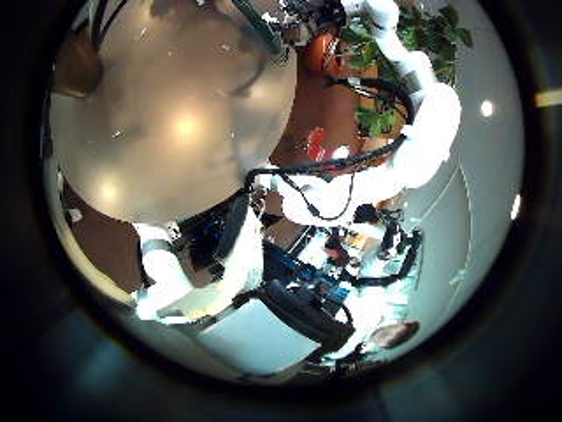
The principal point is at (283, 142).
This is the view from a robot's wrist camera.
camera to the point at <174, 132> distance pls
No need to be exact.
0.25 meters.

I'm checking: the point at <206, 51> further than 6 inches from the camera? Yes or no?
Yes.

